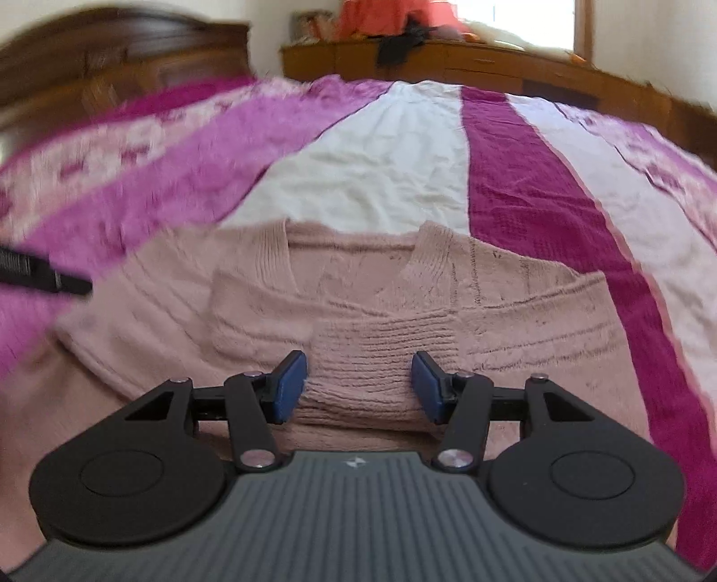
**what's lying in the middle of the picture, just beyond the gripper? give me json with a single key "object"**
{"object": "folded pinkish-beige garment"}

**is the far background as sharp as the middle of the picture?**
no, it's blurrier

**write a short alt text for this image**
robot gripper over a pinkish-beige garment on a bed

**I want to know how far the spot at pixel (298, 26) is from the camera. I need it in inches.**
81.4

